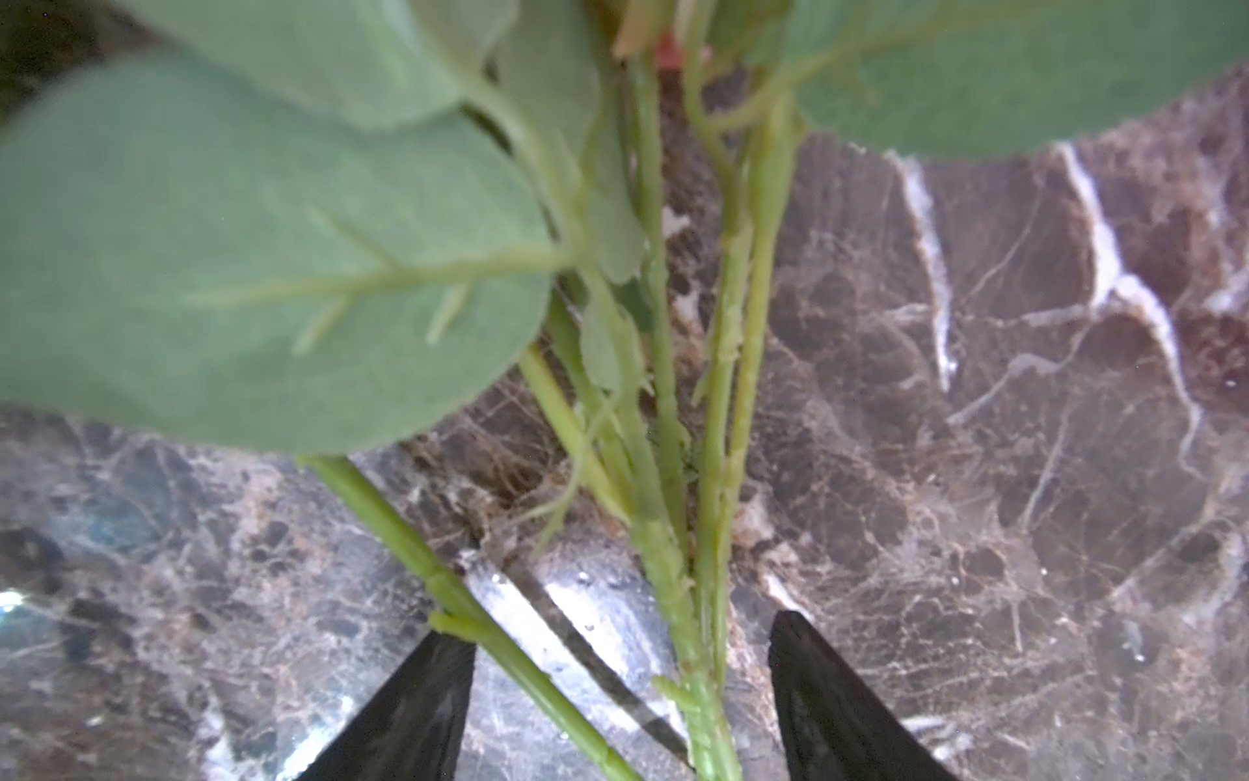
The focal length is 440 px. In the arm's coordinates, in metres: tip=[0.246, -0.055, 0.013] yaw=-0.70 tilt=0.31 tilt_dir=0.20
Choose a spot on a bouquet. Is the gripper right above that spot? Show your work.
Bouquet: at (705, 472)
Spot straight below the gripper: (611, 612)
Offset right in the image ≈ 0.020 m
Offset up in the image ≈ 0.032 m
Image right, in the arm's axes = (cos(yaw), sin(yaw)) = (cos(-0.70), sin(-0.70)) = (0.765, -0.644)
Image up, in the arm's axes = (-sin(yaw), cos(yaw)) = (0.644, 0.765)
Move = offset right × image right + offset up × image up = 0.020 × (0.765, -0.644) + 0.032 × (0.644, 0.765) = (0.036, 0.012) m
Target = tip + move = (0.246, -0.055) + (0.036, 0.012) = (0.282, -0.043) m
Distance to move = √(0.036² + 0.012²) = 0.038 m
Lined up (within 0.02 m)? 0.038 ≥ 0.02, so no
